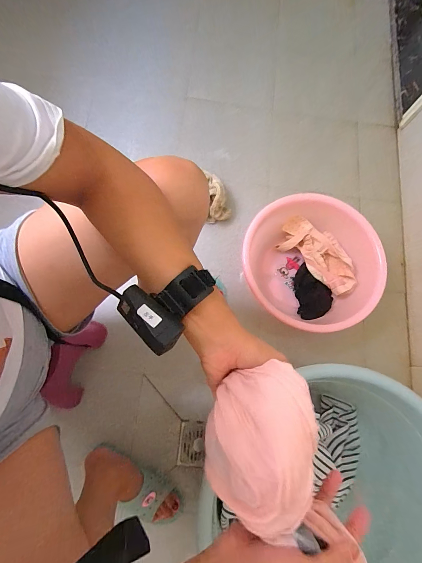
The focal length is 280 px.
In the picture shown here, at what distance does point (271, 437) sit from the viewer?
0.753ft

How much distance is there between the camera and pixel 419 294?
773 mm

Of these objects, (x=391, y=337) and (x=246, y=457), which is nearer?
(x=246, y=457)

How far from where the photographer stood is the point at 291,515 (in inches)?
8.78

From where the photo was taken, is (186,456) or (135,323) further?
(186,456)

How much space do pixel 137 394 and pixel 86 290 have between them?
0.41 m

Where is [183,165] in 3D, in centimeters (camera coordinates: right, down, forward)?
(-3.3, -14.3, 34.6)

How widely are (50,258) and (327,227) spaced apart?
2.304 ft

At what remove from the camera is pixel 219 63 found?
1312 mm

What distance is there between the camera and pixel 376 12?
119.9cm

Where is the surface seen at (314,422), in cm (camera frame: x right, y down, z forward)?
(8.7, 11.9, 23.8)

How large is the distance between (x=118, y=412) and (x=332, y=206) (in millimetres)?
777

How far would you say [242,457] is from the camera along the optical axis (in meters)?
0.24

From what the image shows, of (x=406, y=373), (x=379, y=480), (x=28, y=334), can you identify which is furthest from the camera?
(x=406, y=373)

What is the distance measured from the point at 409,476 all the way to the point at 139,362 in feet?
2.24

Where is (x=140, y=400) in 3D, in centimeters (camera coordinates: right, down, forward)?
(-18.5, 31.2, 73.6)

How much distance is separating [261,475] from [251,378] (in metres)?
0.08

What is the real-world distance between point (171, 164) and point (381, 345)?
769 millimetres

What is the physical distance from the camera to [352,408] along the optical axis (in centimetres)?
70.0

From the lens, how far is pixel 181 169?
1.123 ft

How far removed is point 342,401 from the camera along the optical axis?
2.296 ft

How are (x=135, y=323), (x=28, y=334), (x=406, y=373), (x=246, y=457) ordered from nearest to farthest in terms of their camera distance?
(x=246, y=457) → (x=135, y=323) → (x=28, y=334) → (x=406, y=373)

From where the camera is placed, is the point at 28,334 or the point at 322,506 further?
the point at 28,334
